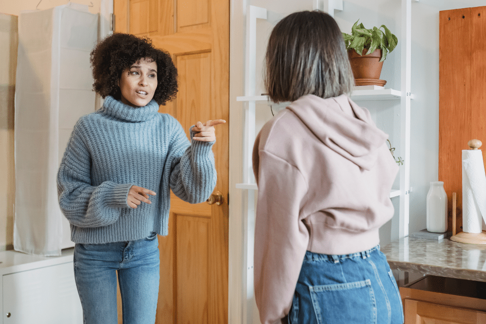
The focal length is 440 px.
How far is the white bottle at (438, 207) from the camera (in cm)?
173.0
